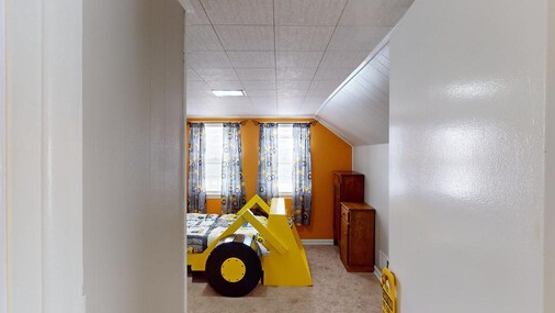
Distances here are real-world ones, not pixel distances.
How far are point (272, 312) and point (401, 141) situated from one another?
8.11 ft

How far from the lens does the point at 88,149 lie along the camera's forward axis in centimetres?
56

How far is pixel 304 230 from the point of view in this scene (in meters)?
5.19

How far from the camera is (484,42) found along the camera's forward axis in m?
0.62

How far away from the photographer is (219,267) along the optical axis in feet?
10.4

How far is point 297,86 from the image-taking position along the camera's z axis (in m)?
2.87

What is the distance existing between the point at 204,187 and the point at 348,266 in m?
2.70

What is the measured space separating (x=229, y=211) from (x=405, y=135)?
4.46m

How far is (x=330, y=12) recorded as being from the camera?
134 centimetres

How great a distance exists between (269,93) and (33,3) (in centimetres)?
292

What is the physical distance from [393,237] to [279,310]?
2203 millimetres

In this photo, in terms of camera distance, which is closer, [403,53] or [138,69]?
[138,69]

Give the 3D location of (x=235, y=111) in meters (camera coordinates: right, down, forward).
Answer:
(-0.64, -0.68, 4.57)

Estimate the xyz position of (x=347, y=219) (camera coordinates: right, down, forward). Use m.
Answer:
(0.92, 0.83, 4.01)

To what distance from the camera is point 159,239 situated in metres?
0.96

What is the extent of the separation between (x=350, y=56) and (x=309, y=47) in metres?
0.33

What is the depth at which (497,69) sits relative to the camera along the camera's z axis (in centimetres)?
58

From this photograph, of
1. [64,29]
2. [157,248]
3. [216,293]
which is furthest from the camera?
[216,293]

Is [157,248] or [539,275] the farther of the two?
[157,248]

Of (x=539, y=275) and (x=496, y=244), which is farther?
(x=496, y=244)

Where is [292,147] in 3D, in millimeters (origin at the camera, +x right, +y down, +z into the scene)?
(256, -154, 5272)

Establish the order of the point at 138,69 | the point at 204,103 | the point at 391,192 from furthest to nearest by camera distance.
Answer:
the point at 204,103 → the point at 391,192 → the point at 138,69

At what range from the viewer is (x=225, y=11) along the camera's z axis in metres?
1.33
